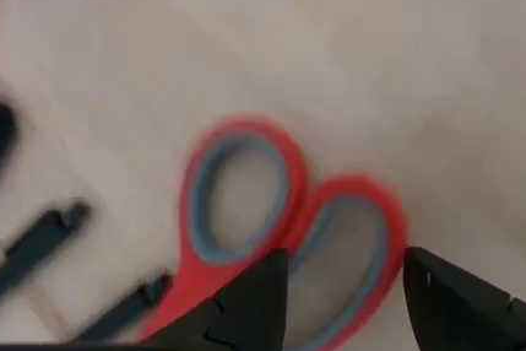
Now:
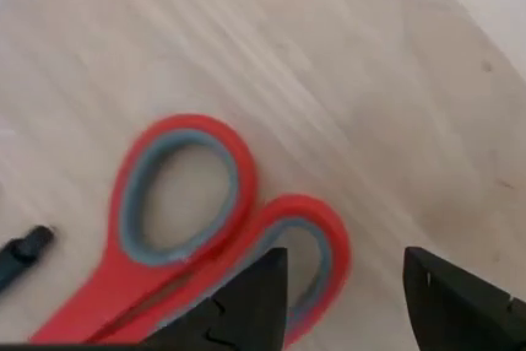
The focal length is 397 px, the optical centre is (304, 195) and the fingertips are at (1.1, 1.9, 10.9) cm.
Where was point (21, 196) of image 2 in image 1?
[126, 217]
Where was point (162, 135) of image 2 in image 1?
[224, 141]
